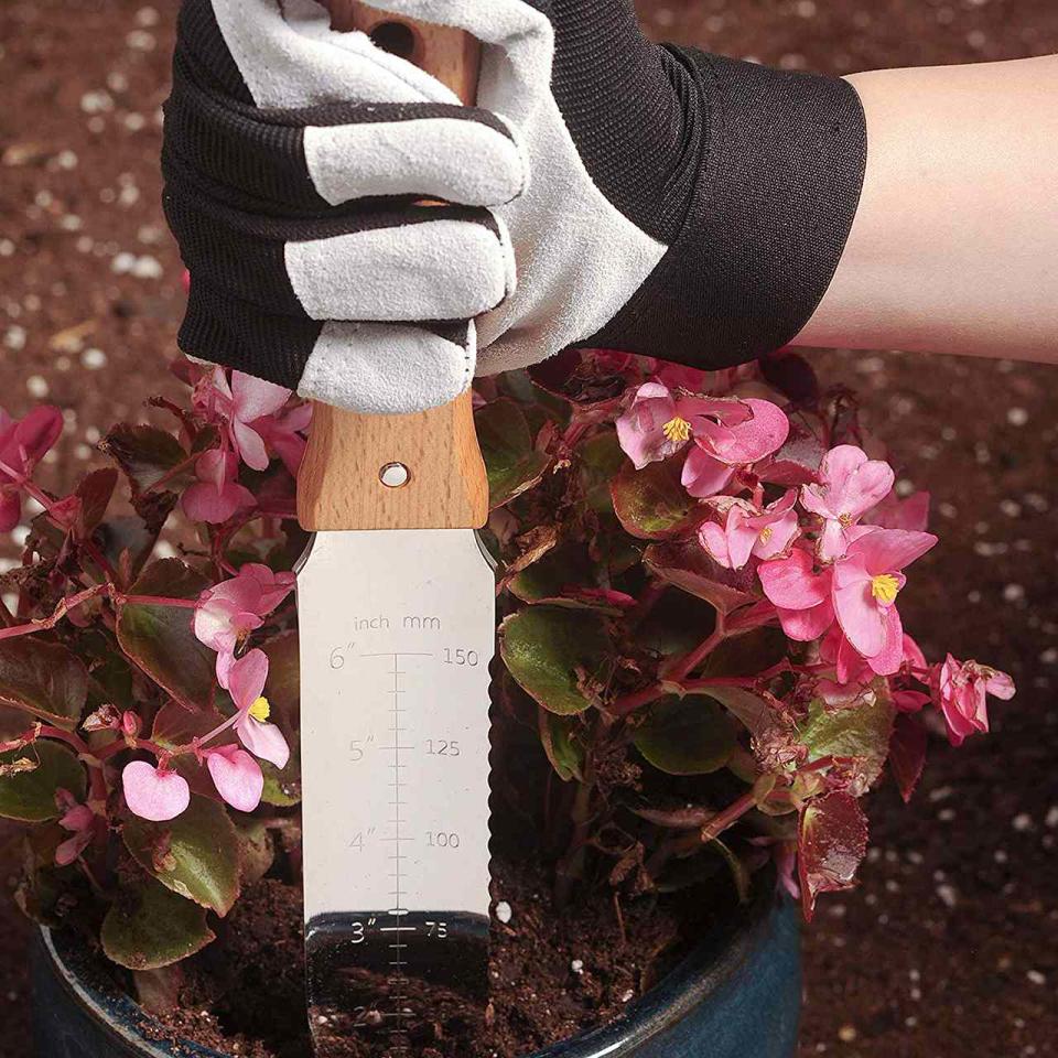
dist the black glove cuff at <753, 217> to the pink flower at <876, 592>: 109 millimeters
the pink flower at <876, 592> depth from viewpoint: 581 millimeters
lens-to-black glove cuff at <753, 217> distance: 605 millimeters
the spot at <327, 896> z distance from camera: 624 millimeters
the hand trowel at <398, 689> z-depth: 610 millimeters
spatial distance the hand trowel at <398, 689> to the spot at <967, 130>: 224 millimeters
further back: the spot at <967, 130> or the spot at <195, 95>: the spot at <967, 130>
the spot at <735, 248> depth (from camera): 606 millimeters
